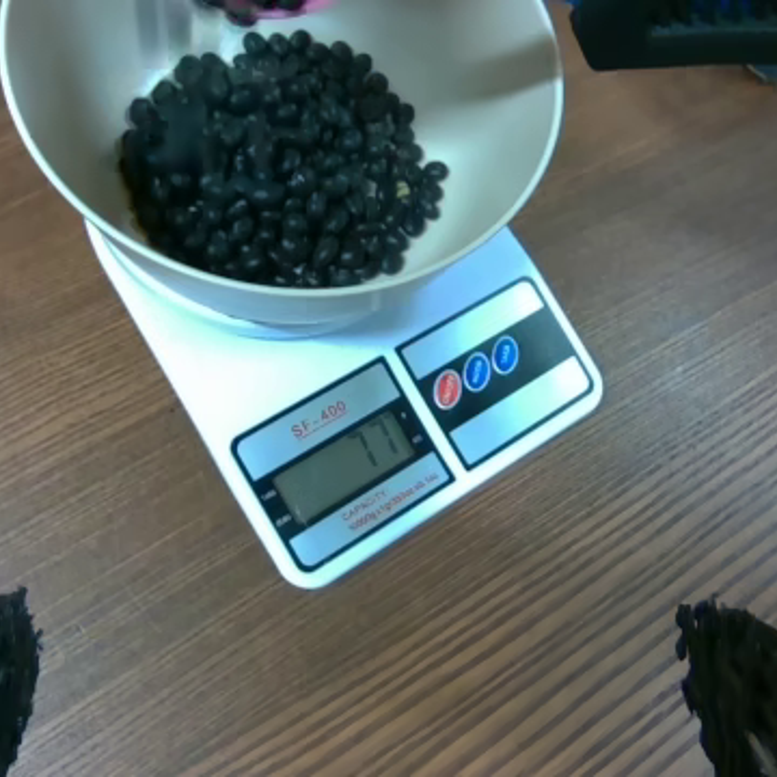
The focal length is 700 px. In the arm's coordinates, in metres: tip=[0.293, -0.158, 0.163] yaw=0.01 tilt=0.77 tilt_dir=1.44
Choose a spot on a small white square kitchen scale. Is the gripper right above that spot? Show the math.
Small white square kitchen scale: pixel (335, 549)
Where the gripper would land: (312, 619)
Offset right in the picture ≈ 0.006 m
Offset up in the picture ≈ 0.025 m
Picture right, in the arm's axes = (cos(yaw), sin(yaw)) = (cos(0.01), sin(0.01)) = (1.000, 0.010)
Picture up, in the arm's axes = (-sin(yaw), cos(yaw)) = (-0.010, 1.000)
Move = offset right * picture right + offset up * picture up = 0.006 * (1.000, 0.010) + 0.025 * (-0.010, 1.000) = (0.006, 0.025) m
Goal = tip + move = (0.293, -0.158) + (0.006, 0.025) = (0.299, -0.133) m
Distance to move = sqrt(0.006^2 + 0.025^2) = 0.026 m
Lined up (within 0.02 m)? 0.026 >= 0.02, so no
